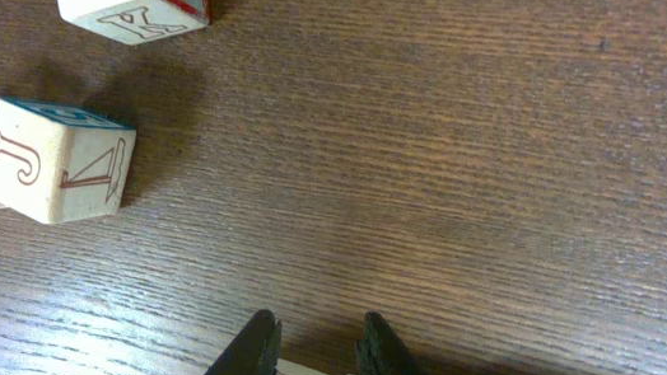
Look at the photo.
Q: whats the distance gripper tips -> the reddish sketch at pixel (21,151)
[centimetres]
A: Around 10.0 cm to the reddish sketch at pixel (21,151).
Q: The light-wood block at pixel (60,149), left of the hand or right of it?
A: Left!
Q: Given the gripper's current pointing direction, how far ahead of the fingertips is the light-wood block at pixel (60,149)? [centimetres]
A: Approx. 3.7 cm.
